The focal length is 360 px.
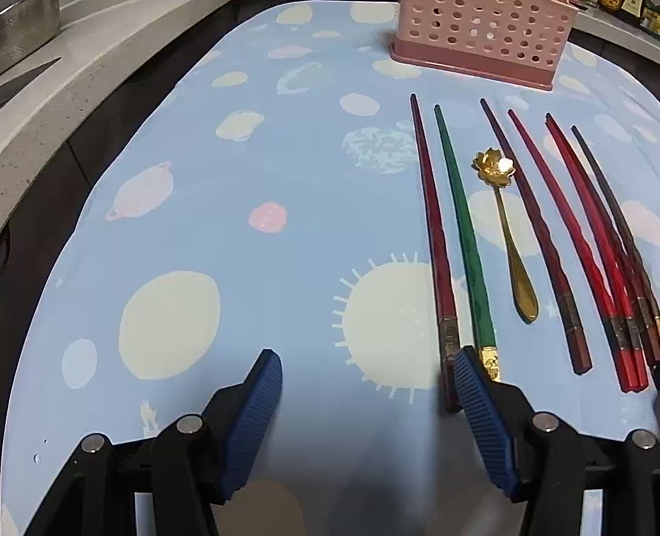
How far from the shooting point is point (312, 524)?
0.099 m

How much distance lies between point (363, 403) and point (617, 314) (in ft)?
0.459

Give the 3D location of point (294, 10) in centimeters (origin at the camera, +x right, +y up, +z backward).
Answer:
(-6.0, 36.6, -41.1)

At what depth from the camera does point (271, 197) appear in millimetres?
188

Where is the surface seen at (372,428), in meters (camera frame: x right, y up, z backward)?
(0.014, -0.058, -0.120)

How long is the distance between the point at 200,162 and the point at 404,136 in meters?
0.134

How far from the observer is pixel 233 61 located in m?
0.312

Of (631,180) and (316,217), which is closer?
(316,217)

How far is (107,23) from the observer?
358mm

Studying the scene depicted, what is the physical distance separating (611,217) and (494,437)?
19.7 centimetres

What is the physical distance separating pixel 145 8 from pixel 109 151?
0.290 m

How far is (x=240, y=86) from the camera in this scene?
0.890 ft

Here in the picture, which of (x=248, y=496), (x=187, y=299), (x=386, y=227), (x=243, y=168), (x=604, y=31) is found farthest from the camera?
(x=604, y=31)

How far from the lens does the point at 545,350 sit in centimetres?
13.3

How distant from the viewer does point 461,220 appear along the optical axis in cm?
17.7

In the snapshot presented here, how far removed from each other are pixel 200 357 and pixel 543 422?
124 mm

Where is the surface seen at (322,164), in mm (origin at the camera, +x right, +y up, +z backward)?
(-5, 61, -205)

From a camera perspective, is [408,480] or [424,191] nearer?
[408,480]

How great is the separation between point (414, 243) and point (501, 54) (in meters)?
0.263

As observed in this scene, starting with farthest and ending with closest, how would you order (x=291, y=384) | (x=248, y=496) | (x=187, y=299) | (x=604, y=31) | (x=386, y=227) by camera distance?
1. (x=604, y=31)
2. (x=386, y=227)
3. (x=187, y=299)
4. (x=291, y=384)
5. (x=248, y=496)

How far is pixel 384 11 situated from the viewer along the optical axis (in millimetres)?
397

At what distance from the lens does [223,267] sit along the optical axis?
16.2cm

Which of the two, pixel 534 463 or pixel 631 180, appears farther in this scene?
pixel 631 180
